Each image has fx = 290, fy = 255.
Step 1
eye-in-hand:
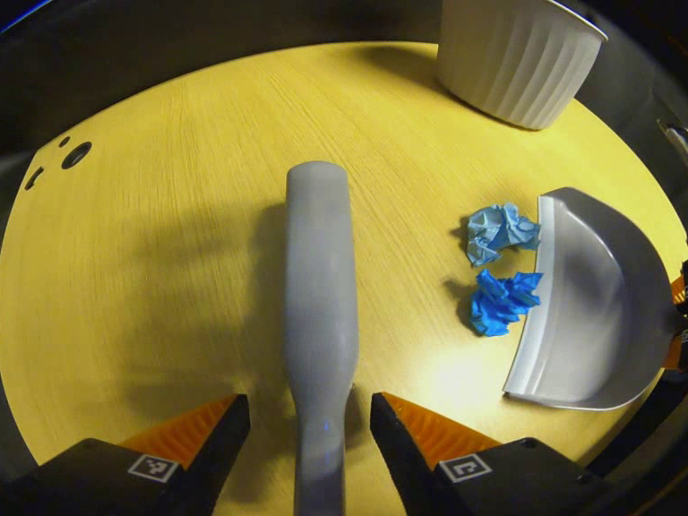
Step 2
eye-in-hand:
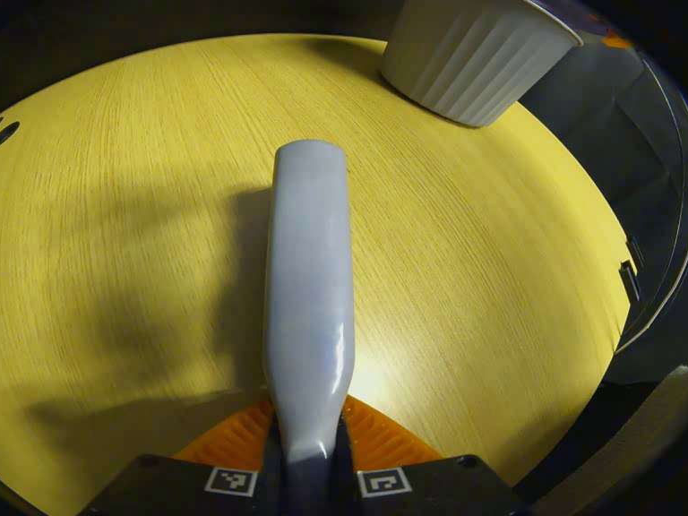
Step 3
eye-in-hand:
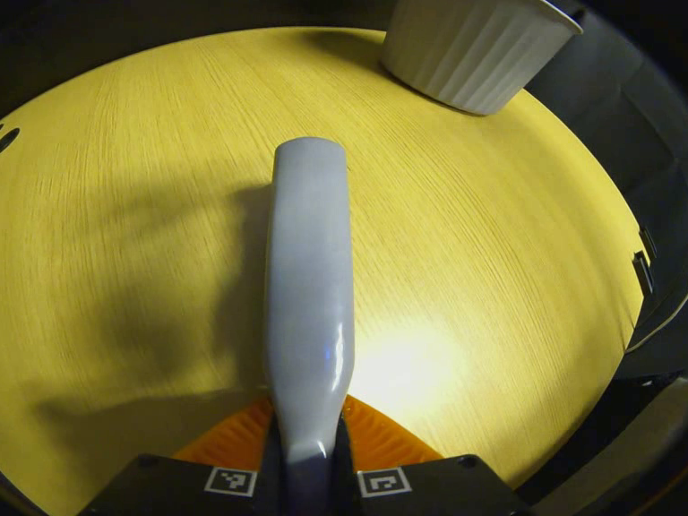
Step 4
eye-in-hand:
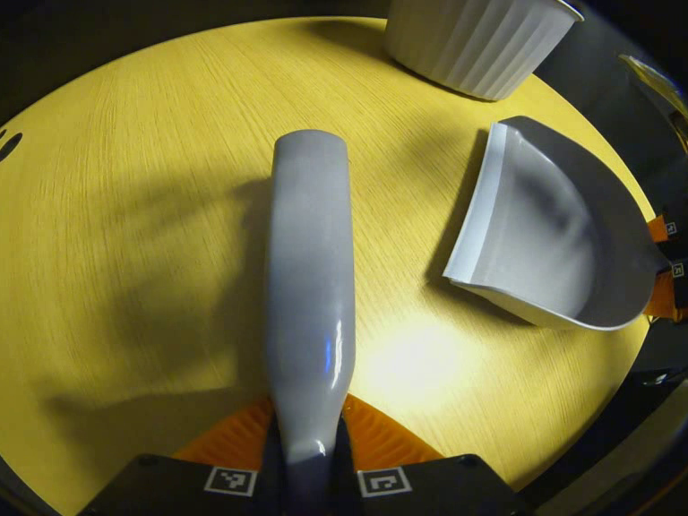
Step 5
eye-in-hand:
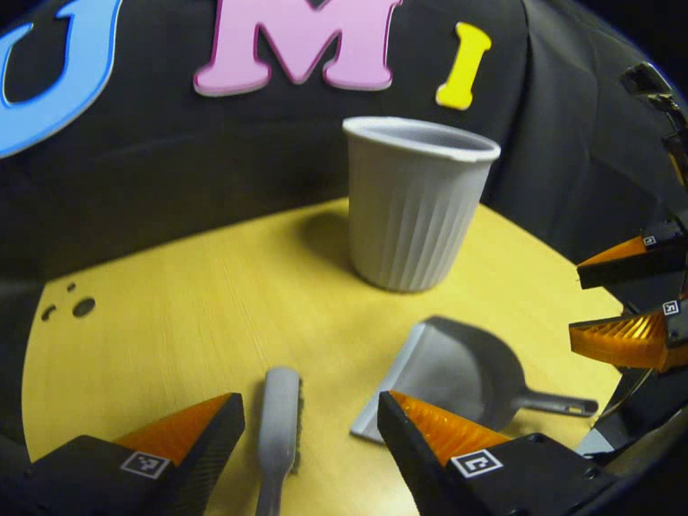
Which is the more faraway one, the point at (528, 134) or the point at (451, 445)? The point at (528, 134), I'd say.
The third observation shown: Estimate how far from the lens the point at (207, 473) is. Maybe 50 mm.
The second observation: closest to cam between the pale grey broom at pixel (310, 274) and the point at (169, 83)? That would be the pale grey broom at pixel (310, 274).
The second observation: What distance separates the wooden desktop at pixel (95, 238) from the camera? About 117 mm.
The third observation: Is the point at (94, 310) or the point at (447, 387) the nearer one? I'd say the point at (94, 310).
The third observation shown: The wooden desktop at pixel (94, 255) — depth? The camera is 114 mm from the wooden desktop at pixel (94, 255).
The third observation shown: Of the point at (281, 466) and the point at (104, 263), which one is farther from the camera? The farther one is the point at (104, 263).
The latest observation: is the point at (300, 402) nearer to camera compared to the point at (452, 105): Yes.
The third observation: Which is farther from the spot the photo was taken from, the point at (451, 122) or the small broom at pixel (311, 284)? It's the point at (451, 122).
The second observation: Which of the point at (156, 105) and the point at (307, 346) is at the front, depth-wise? The point at (307, 346) is the nearer one.
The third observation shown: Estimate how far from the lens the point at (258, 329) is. About 126 mm from the camera.
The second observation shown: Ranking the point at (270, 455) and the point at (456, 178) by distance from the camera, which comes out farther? The point at (456, 178) is the more distant one.
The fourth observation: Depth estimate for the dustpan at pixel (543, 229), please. Depth: 185 mm.
